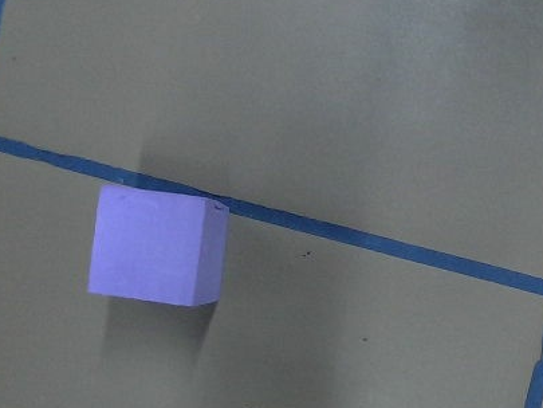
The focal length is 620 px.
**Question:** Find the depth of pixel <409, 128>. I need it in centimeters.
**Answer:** 39.2 cm

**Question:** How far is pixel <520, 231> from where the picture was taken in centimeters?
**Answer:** 37.7 cm

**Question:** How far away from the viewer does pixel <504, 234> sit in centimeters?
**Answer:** 37.8 cm

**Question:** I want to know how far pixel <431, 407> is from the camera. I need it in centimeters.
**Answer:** 37.5 cm

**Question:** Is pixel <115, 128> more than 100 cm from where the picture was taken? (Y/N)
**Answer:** N

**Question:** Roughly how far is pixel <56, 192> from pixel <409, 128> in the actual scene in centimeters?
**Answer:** 23.3 cm

